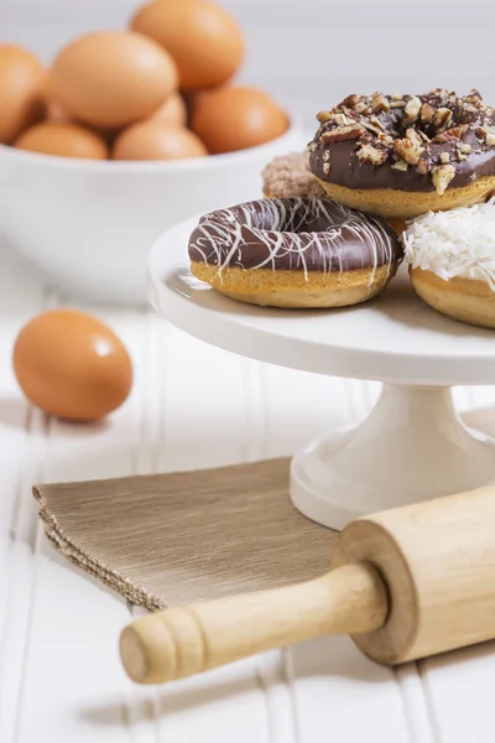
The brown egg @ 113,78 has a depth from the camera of 897 mm.
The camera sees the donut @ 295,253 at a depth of 645 mm.
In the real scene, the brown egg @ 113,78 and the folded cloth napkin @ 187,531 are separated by 296 mm, point to point.
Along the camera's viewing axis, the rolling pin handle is 573 mm out.
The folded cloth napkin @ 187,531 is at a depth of 688 mm.
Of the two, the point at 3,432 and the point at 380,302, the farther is the point at 3,432.
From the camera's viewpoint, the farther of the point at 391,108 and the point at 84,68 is the point at 84,68.
